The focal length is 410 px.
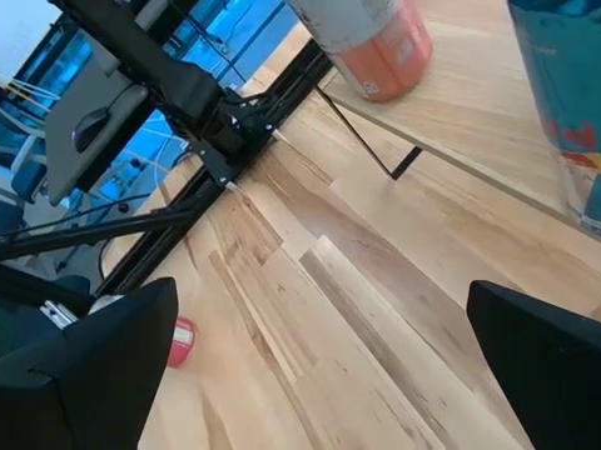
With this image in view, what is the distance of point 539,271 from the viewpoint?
0.330 metres

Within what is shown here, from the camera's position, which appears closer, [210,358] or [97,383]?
[97,383]

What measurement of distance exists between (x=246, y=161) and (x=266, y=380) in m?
0.335

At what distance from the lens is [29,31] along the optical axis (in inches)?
100.18

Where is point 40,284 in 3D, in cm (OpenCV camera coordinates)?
(-39.1, 8.9, 60.0)

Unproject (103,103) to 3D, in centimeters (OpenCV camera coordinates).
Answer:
(-49.3, -30.5, 100.1)

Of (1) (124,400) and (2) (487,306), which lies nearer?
(1) (124,400)

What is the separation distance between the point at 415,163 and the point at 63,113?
117.5 centimetres

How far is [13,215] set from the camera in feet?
8.878

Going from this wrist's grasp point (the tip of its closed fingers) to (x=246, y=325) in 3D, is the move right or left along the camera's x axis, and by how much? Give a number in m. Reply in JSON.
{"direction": "left", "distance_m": 0.075}

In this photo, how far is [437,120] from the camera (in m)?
0.268

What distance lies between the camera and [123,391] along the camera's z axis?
77 millimetres

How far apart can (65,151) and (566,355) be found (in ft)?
3.912

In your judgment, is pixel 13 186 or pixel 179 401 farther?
pixel 13 186

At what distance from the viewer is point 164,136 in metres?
2.848

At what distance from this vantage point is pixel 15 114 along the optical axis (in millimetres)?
2603

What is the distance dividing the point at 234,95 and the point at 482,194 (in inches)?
18.15

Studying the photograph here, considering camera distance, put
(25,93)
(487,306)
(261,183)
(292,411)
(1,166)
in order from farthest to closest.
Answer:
(1,166), (25,93), (261,183), (292,411), (487,306)

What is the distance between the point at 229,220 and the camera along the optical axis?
0.606 meters

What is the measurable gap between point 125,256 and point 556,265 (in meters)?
0.640

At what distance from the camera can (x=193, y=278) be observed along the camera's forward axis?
1.965 feet

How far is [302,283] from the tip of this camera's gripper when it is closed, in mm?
364

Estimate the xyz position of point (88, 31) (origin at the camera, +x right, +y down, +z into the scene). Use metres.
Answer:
(-0.233, -0.213, 0.439)

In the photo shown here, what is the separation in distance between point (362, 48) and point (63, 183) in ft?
3.046

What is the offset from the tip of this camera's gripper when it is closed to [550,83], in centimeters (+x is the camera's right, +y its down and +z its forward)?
(6.1, -5.8, 0.5)

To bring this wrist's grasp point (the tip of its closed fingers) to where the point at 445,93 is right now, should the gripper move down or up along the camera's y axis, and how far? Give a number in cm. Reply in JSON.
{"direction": "up", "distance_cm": 10.8}

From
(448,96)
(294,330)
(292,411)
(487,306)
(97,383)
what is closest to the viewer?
(97,383)
